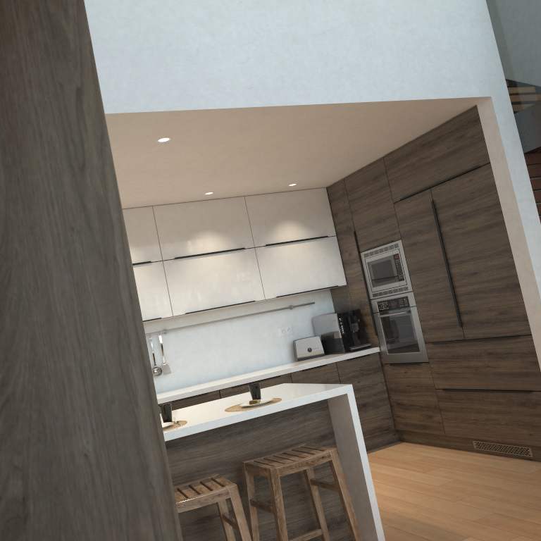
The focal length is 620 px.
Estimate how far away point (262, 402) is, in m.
3.178
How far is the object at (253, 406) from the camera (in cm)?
326.3
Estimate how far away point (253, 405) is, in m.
3.219
